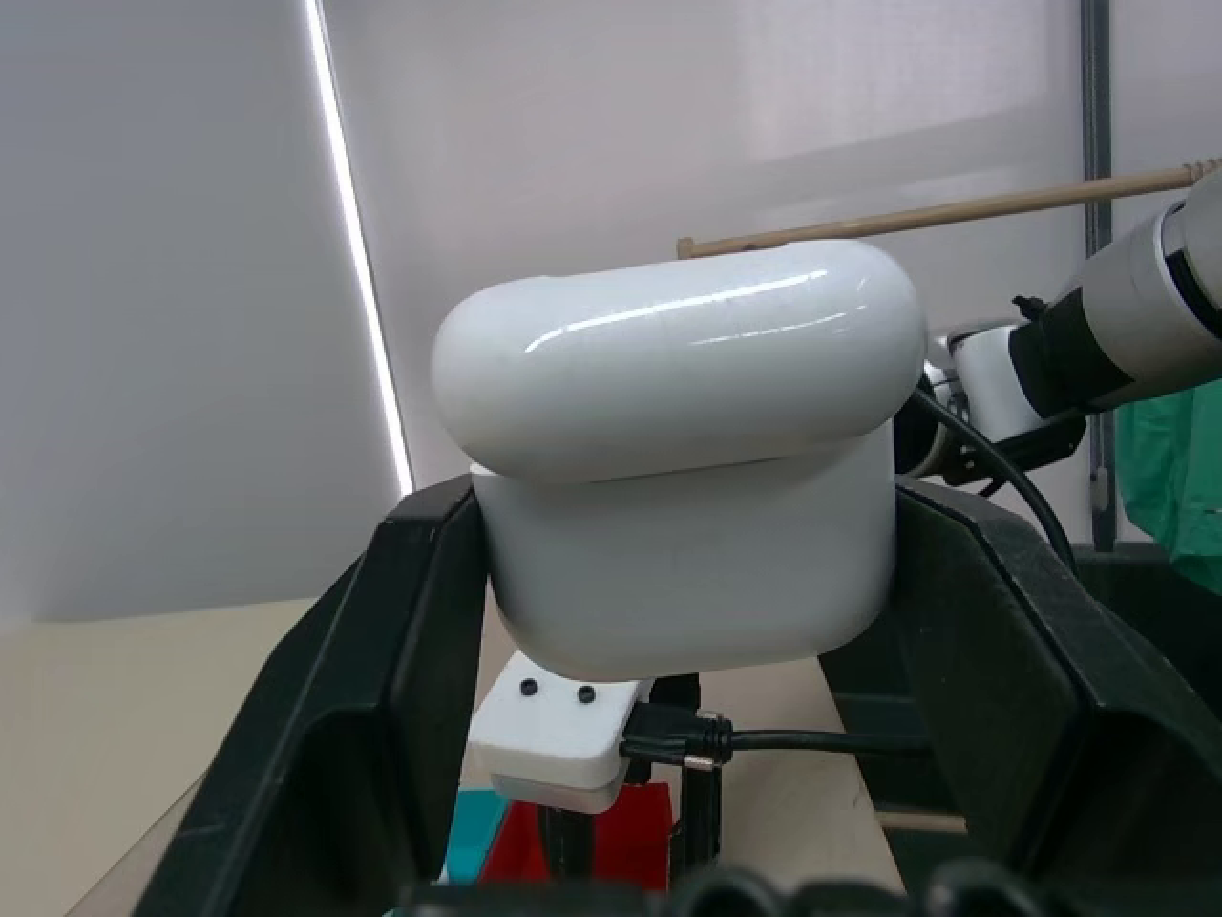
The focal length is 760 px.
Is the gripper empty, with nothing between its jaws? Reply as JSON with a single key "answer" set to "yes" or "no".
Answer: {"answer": "no"}
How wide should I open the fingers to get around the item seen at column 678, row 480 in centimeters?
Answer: 4.8 cm
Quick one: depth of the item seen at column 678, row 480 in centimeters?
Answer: 8.6 cm
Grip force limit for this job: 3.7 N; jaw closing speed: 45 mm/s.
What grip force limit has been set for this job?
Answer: 3.7 N
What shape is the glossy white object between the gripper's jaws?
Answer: A rounded rectangle with smooth edges
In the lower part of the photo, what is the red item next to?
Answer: The red item is next to a teal one.
